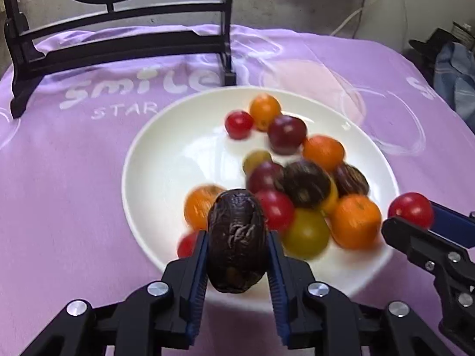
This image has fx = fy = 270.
the dark brown fruit at (237, 256) aperture needed (mm): 22
camera range to the red tomato at (410, 206) (mm): 128
which nearer the dark brown fruit at (237, 256) or the purple cloth: dark brown fruit
the white plate z-depth (mm): 271
